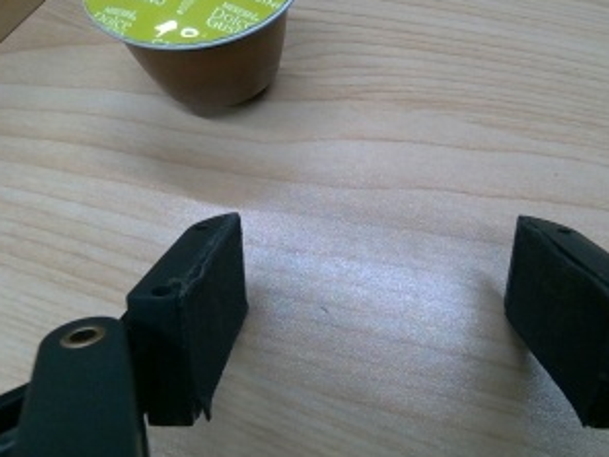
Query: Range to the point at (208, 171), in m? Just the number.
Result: 0.13
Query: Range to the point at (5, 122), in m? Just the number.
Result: 0.14
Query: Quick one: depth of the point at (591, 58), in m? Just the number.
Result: 0.14
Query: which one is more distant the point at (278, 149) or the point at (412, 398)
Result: point at (278, 149)
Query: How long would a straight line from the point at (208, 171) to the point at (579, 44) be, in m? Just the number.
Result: 0.13
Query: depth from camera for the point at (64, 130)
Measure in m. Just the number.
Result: 0.14
